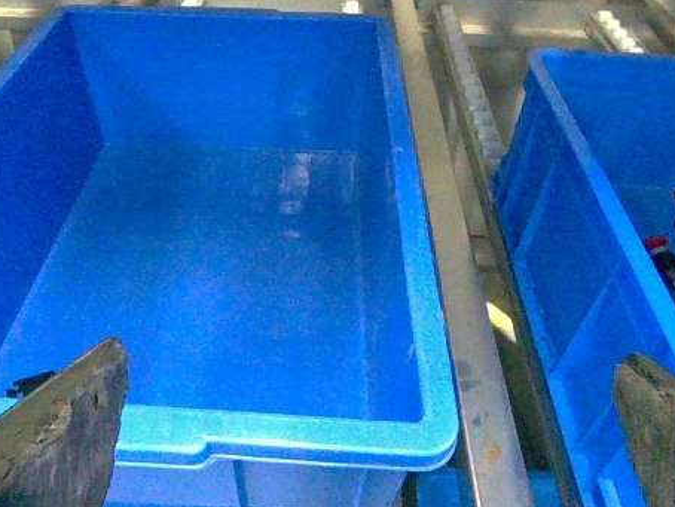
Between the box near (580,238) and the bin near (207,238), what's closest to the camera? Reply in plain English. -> I'd say the box.
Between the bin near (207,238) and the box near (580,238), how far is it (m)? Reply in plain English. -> roughly 0.355 m
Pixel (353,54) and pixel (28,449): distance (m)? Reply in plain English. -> 0.654 m or so.
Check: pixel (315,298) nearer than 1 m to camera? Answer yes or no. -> yes
